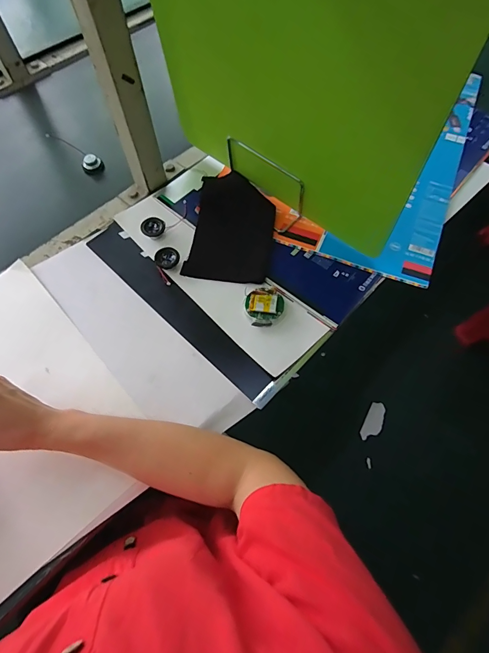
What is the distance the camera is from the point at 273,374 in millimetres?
455

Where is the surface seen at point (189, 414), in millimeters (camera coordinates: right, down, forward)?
(-69, 110, 453)

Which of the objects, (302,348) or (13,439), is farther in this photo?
(302,348)

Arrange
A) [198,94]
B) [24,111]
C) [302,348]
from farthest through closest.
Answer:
[24,111], [198,94], [302,348]

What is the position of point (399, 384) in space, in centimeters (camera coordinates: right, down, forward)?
(54.7, 20.4, 128.6)

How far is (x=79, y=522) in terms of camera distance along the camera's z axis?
0.398 m

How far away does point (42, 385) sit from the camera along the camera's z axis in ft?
1.531

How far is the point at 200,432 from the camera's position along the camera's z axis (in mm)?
382

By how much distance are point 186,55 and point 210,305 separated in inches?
14.16

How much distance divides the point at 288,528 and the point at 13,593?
0.308 meters

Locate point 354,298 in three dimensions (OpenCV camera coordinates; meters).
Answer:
(0.154, -0.039, 0.511)

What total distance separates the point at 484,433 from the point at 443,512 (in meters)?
0.252

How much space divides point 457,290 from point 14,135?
1334mm

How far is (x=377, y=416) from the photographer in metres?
1.175

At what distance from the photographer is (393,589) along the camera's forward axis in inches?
40.26

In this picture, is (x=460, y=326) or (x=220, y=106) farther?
(x=460, y=326)

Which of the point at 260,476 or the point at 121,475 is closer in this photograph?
the point at 260,476

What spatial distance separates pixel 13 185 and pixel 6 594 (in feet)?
2.104

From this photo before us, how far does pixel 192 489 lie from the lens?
1.253ft

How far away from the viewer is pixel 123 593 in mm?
265

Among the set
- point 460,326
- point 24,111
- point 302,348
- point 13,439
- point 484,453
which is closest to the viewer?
point 13,439

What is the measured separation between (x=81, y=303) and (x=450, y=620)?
1.143m

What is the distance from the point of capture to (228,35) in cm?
51.6
